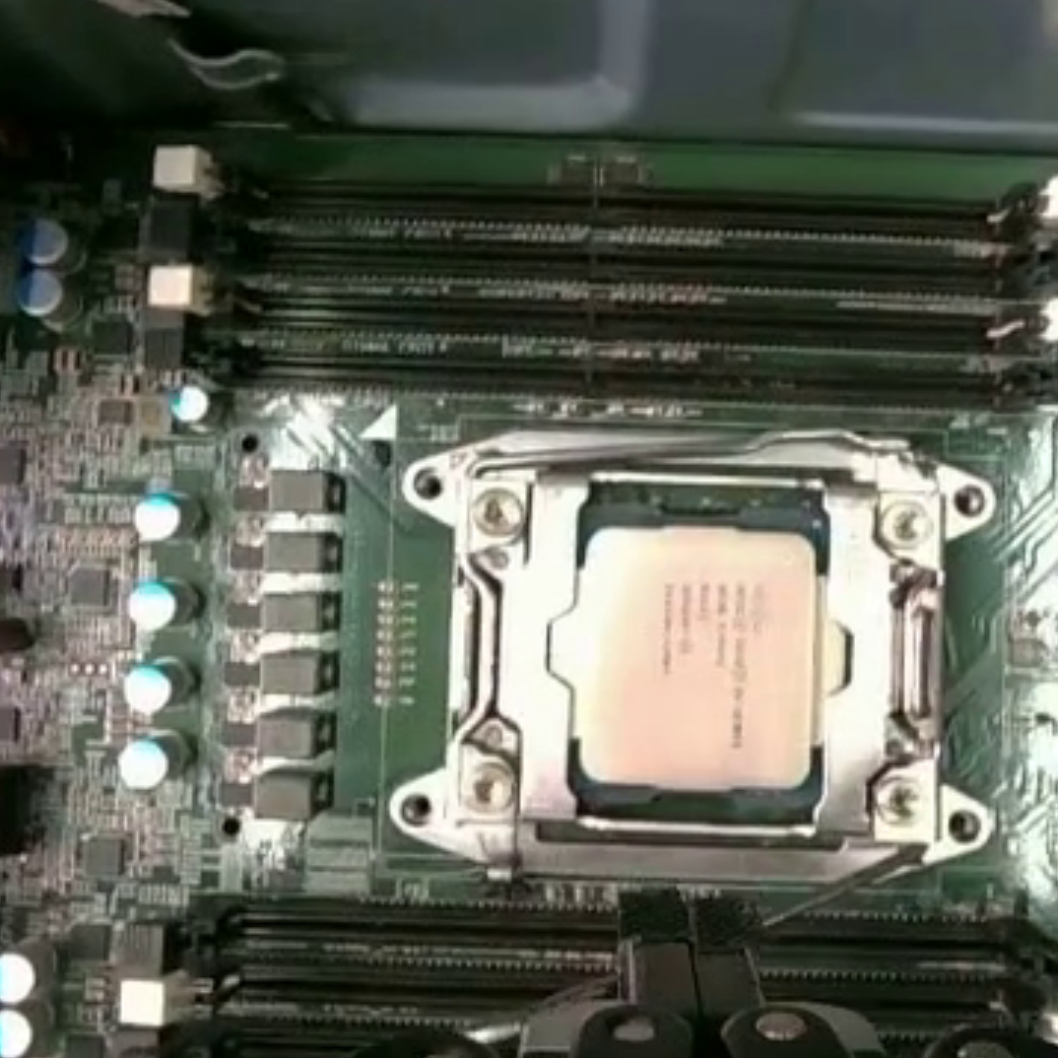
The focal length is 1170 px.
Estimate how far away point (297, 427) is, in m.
0.204
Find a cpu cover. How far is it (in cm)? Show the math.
Position in the image: (509, 654)
Edges: (449, 654), (940, 660)
Size in the image = sqrt((940 - 449)^2 + (660 - 654)^2) = 491 px
Actual size: about 8.3 cm
Distance from the camera = focal length * actual size / size in the image = 1170 * 8.3 / 491 = 19.8 cm
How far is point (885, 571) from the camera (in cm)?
19.7
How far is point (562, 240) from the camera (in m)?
0.204
